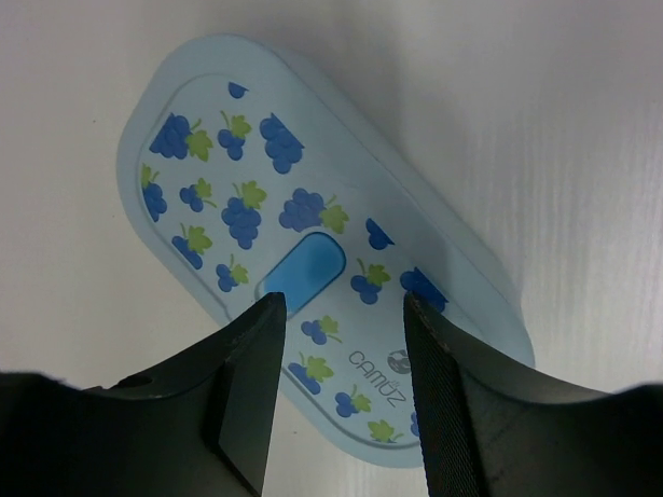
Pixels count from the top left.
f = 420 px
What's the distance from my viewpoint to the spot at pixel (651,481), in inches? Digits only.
1.3

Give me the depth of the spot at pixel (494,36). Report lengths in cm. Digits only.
15.5

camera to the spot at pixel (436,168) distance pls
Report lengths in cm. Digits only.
17.9

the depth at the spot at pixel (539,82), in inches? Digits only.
6.1

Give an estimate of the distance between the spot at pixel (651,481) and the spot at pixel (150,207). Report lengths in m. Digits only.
0.186

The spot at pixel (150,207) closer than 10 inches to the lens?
yes

